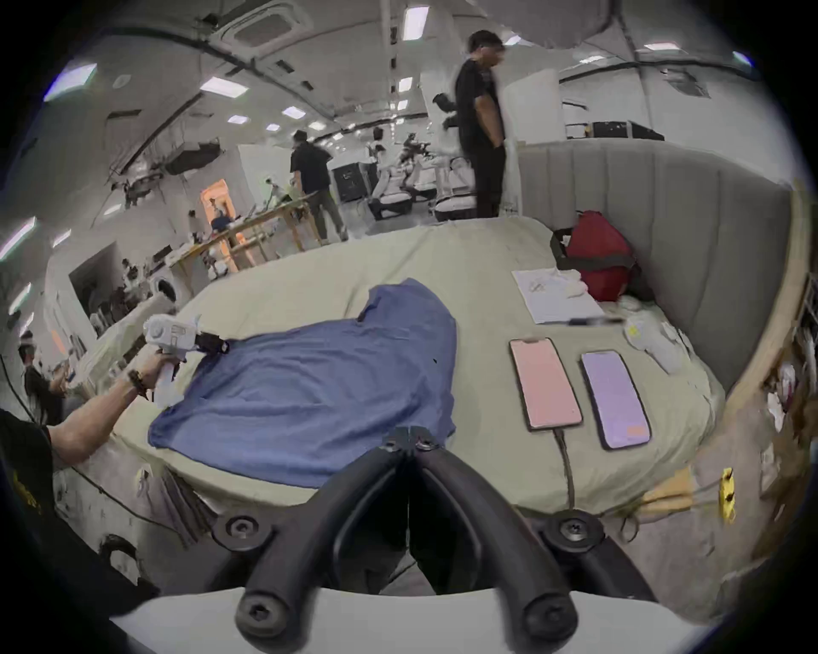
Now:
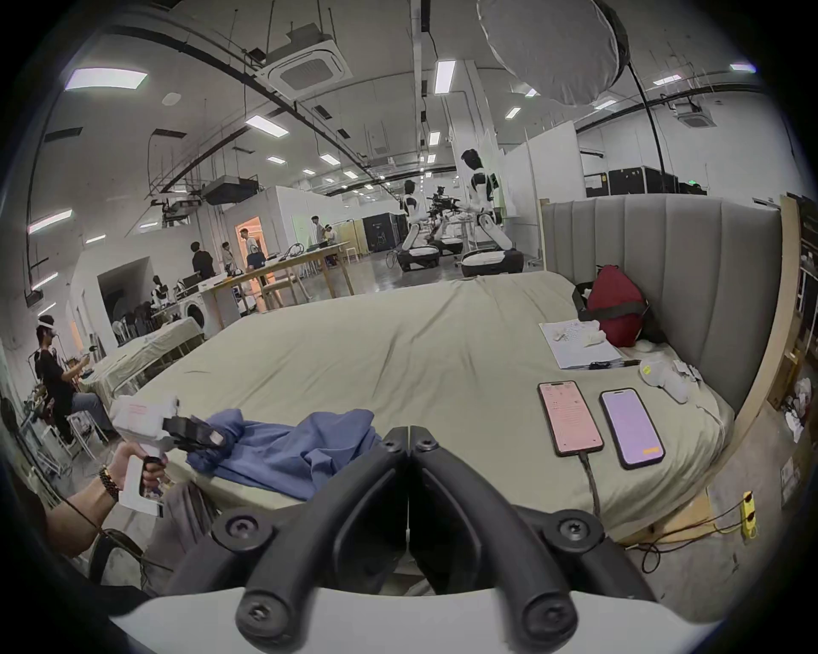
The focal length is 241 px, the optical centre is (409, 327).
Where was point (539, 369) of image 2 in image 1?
[511, 324]
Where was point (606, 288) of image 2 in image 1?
[588, 236]
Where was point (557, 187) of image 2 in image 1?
[536, 135]
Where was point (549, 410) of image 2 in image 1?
[520, 373]
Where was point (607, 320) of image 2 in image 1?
[589, 272]
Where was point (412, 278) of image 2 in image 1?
[384, 226]
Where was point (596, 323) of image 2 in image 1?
[576, 273]
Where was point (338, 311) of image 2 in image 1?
[304, 263]
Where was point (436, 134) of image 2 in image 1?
[408, 80]
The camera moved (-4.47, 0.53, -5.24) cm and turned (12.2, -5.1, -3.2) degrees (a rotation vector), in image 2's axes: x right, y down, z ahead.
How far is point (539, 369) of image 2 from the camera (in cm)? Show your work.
Match in image 1: (511, 324)
Lens distortion: too large to triangulate
Depth ~ 44.7 cm
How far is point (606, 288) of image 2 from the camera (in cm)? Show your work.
Match in image 1: (588, 236)
Lens distortion: too large to triangulate
Depth ~ 49.1 cm
